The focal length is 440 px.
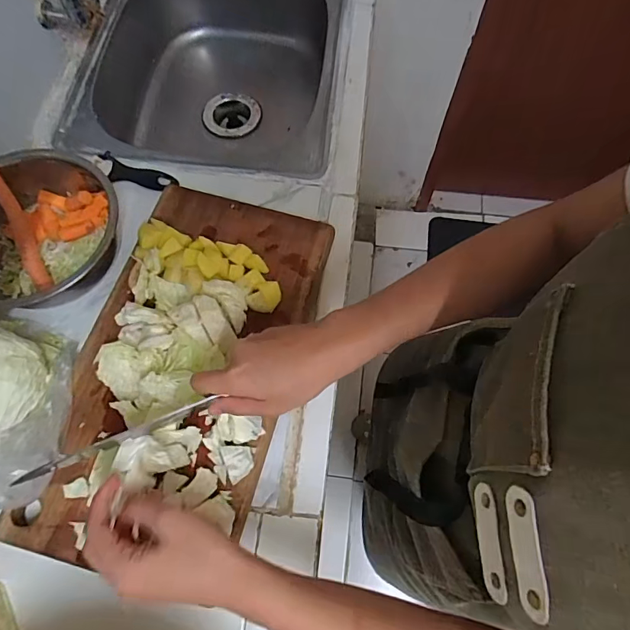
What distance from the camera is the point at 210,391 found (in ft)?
1.238

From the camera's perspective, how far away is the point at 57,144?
24.46 inches

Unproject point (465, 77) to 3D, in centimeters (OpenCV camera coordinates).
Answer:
(42.4, -66.7, 120.4)

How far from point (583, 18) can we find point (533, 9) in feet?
0.638

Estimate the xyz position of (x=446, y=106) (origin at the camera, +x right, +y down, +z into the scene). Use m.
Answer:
(0.392, -0.622, 1.283)

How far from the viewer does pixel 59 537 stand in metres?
0.432

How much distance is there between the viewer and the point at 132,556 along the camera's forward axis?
320 millimetres

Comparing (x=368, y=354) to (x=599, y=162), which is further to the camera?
(x=599, y=162)

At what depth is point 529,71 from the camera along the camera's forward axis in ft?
4.163

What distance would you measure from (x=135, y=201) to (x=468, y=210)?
1.380 metres

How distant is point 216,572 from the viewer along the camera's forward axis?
12.66 inches

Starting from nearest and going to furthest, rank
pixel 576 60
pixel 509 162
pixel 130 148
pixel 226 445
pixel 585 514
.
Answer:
1. pixel 585 514
2. pixel 226 445
3. pixel 130 148
4. pixel 576 60
5. pixel 509 162

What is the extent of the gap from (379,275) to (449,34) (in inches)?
30.33

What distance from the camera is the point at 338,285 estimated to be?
1.786 feet

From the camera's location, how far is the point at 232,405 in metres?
0.381

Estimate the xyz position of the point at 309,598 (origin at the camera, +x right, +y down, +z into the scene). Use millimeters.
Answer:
(-3, 205, 323)

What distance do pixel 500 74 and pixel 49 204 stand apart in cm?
124.4

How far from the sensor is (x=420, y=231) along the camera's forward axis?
5.365 ft

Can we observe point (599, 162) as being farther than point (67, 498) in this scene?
Yes

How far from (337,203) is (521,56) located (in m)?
1.006

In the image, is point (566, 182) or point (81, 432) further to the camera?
point (566, 182)

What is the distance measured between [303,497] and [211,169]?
436 millimetres

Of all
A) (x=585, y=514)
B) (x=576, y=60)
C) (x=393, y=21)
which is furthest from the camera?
(x=576, y=60)
